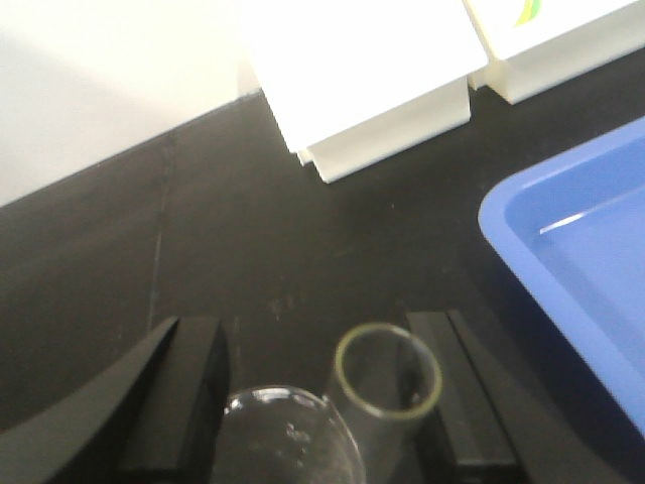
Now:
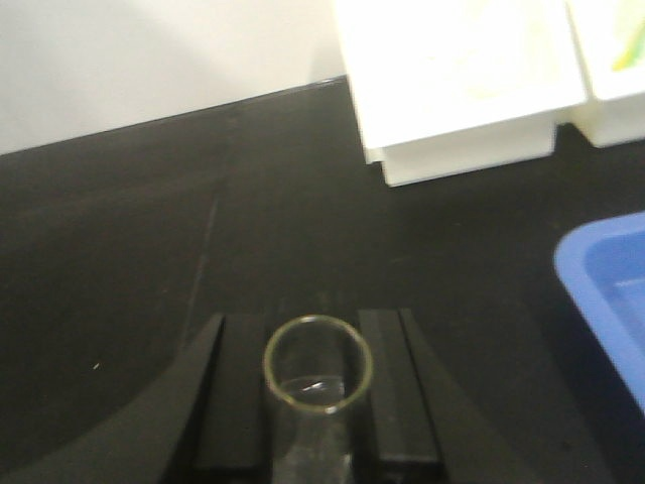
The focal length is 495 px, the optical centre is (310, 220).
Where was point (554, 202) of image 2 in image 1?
[479, 165]
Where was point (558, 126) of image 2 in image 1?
[473, 91]
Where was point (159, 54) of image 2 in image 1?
[81, 100]
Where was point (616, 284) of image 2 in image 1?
[544, 232]
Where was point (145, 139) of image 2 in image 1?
[85, 186]
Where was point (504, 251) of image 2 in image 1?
[438, 222]
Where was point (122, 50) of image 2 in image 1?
[42, 103]
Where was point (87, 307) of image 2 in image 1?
[45, 367]
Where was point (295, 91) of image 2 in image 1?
[225, 108]
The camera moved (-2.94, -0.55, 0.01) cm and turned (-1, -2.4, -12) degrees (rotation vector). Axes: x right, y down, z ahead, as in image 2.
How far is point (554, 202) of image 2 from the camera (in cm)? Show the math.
In image 1: (479, 165)
Lens distortion: small
With the camera's turn undone = (479, 165) rotated by (1, 2.4, 12) degrees = (511, 195)
Disparity in x = 511 − 554 = -43 px
Pixels from centre = 511 − 310 = 201 px
Depth = (focal length × move right − pixels from centre × move ahead) / disparity = (495 × (-2.94) − 201 × 0.01) / (-43) = (-1455.3 − 2.01) / (-43) = -1457.31 / (-43) = 33.9 cm
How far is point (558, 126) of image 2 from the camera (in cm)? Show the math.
In image 1: (473, 91)
Lens distortion: small
With the camera's turn undone = (473, 91) rotated by (1, 2.4, 12) degrees = (522, 119)
Disparity in x = 522 − 558 = -36 px
Pixels from centre = 522 − 310 = 212 px
Depth = (focal length × move right − pixels from centre × move ahead) / disparity = (495 × (-2.94) − 212 × 0.01) / (-36) = (-1455.3 − 2.12) / (-36) = -1457.42 / (-36) = 40.5 cm
